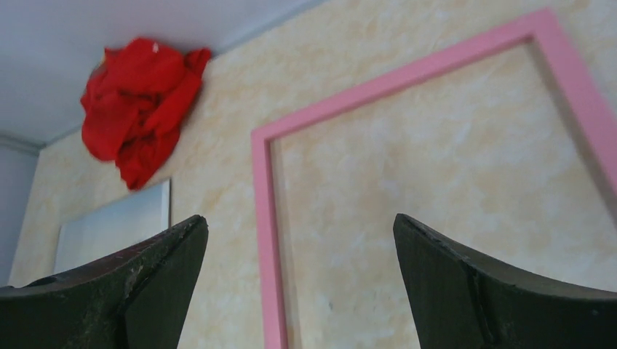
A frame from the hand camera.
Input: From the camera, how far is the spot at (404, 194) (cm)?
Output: 31.5 cm.
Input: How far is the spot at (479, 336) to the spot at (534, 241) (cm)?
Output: 22.8 cm.
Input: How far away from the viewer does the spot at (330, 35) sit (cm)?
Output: 42.2 cm.
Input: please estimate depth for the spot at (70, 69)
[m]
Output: 0.569 m.
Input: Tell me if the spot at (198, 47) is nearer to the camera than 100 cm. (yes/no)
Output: Yes.
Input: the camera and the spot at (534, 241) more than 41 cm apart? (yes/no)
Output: No.
